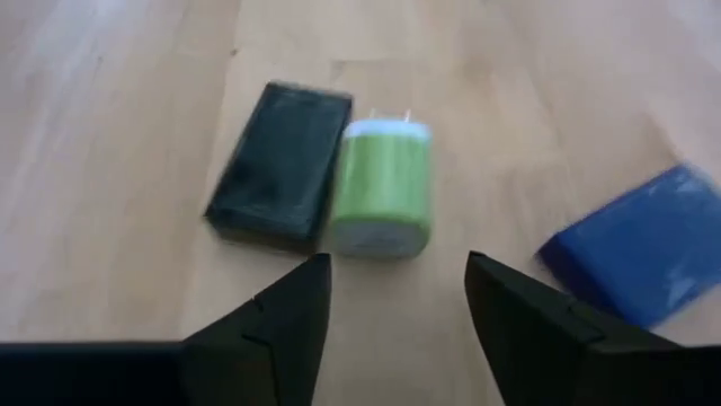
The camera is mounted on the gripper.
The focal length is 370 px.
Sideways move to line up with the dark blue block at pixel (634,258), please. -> Right: 69 mm.
